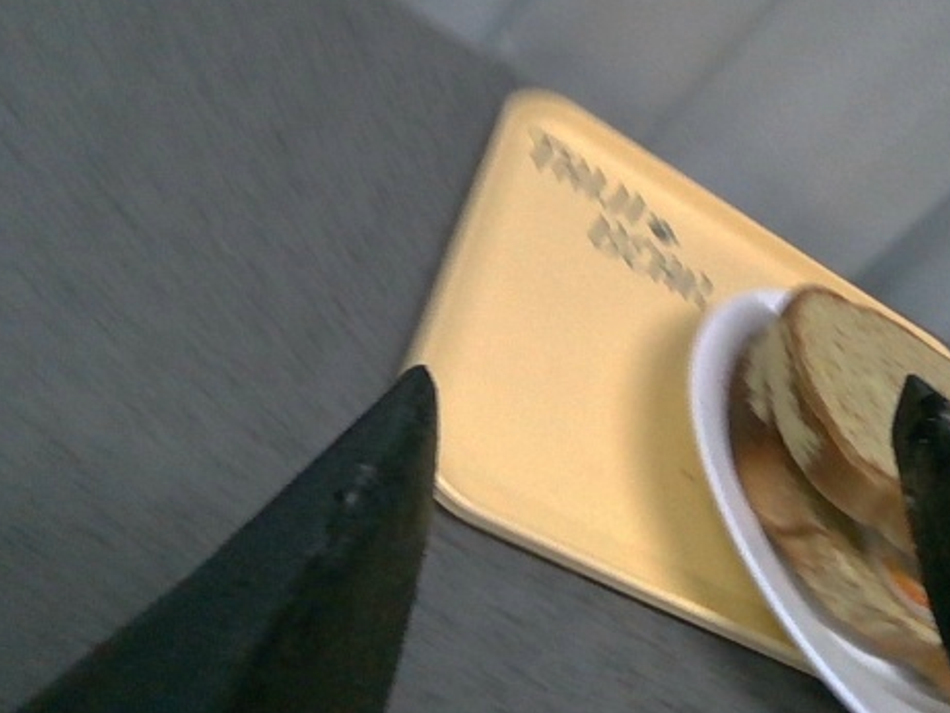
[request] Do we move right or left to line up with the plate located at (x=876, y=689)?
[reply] Confirmed: right.
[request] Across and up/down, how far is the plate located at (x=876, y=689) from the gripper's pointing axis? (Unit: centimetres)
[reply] The gripper should go 8.2 cm right and 18.2 cm down.
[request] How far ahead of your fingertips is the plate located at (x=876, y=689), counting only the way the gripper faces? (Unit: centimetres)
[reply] About 7.5 cm.
